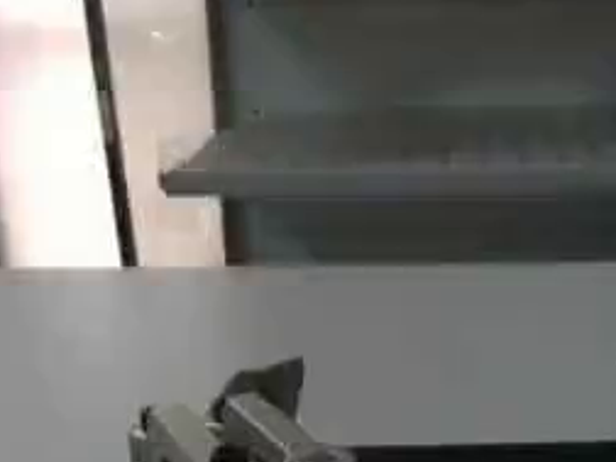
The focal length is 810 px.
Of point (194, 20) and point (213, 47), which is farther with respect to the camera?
point (194, 20)

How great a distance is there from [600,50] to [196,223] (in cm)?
90.2

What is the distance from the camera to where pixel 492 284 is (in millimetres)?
589

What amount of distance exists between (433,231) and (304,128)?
33.0 cm

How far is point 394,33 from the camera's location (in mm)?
1477

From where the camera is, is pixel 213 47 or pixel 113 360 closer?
pixel 113 360

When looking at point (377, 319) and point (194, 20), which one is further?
point (194, 20)

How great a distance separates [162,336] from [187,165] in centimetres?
74.0

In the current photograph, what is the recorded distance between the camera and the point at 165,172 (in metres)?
1.265

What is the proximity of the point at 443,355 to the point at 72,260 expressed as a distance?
1.673 metres

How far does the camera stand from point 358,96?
5.026 feet

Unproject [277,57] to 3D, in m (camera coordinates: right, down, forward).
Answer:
(-0.052, -0.326, 1.541)

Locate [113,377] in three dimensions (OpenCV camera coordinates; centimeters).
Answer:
(-11.3, 8.7, 51.3)

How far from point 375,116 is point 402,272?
2.911 feet

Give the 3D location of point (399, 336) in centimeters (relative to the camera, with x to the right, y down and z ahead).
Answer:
(6.1, 6.8, 52.5)

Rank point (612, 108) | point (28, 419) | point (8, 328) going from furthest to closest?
point (612, 108) > point (8, 328) > point (28, 419)

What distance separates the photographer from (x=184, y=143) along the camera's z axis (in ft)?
4.549

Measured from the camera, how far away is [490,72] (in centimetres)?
146.1

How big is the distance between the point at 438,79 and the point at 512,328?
103.4cm

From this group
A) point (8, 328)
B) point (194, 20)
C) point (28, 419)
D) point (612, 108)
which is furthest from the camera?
point (194, 20)

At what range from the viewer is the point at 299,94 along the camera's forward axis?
155.4 cm

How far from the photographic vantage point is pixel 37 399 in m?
0.501

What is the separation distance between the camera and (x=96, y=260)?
2030 mm
